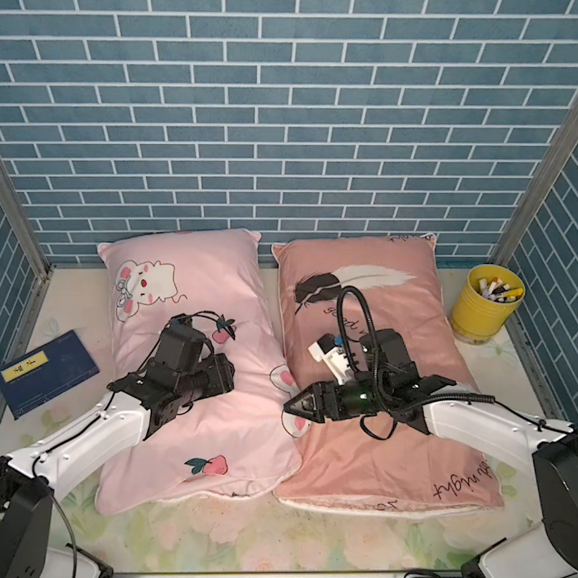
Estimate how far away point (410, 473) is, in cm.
87.4
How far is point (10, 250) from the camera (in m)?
1.134
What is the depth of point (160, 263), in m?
1.047
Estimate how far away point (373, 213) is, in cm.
114.7
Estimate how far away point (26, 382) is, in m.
1.006
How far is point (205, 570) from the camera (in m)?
0.791
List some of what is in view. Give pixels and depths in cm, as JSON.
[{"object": "yellow pen holder cup", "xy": [487, 298], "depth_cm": 99.4}]
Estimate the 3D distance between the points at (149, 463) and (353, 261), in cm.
65.6
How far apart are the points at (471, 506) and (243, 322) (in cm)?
53.5
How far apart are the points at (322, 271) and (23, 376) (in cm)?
70.0
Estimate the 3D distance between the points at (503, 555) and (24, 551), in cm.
56.3
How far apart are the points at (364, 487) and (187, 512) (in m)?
0.321
